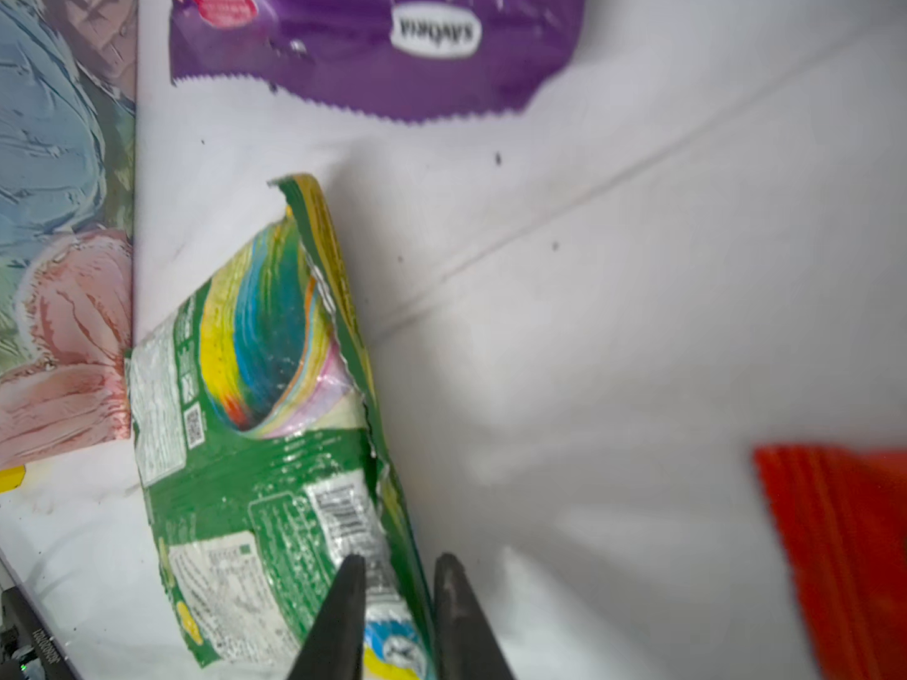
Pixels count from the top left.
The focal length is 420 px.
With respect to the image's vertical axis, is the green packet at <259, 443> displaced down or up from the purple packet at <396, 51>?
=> down
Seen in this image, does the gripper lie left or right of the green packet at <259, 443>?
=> right
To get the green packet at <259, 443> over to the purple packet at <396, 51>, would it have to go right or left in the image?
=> right
